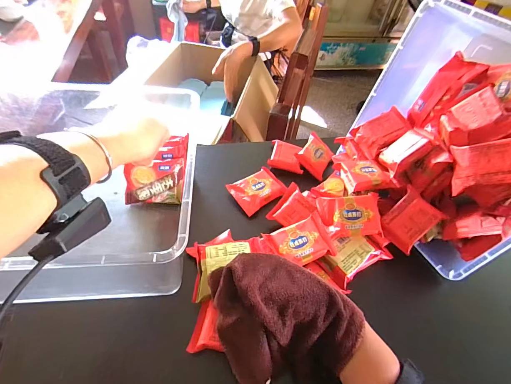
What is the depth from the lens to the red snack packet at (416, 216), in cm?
42.2
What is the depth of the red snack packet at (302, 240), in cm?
39.5
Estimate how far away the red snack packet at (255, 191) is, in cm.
49.7
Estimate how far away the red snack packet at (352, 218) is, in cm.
41.5
